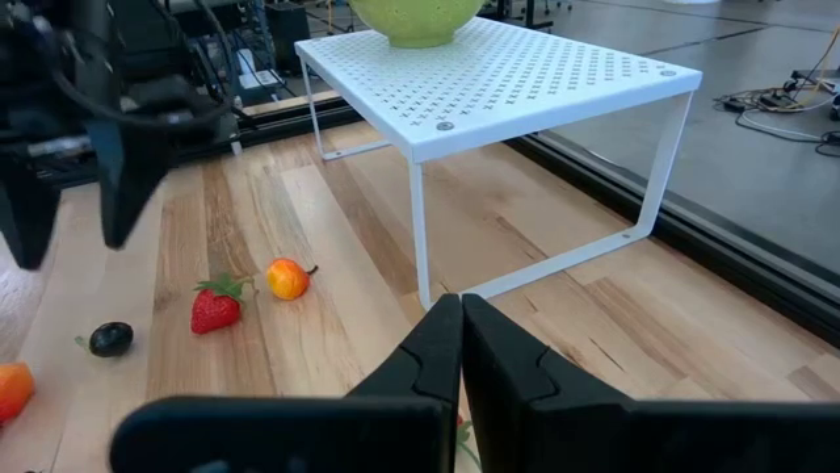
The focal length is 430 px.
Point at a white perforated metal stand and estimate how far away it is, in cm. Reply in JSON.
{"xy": [467, 93], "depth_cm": 28.4}
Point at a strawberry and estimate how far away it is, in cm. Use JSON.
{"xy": [217, 310], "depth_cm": 30.2}
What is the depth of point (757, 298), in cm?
30.4
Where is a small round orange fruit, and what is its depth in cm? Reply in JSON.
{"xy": [286, 276], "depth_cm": 32.6}
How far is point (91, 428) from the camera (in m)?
0.253
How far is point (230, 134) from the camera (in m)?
0.560
